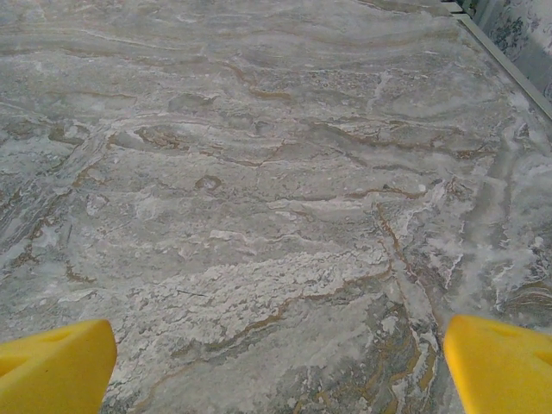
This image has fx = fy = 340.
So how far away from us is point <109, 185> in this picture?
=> Close to 19.4 centimetres.
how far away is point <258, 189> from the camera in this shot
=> About 19.4 centimetres from the camera.
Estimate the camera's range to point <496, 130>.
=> I'd estimate 22.8 centimetres.
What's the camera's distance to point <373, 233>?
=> Estimated at 17.7 centimetres.
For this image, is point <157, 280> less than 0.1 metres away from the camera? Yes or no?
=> no
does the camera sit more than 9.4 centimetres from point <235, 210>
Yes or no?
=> yes
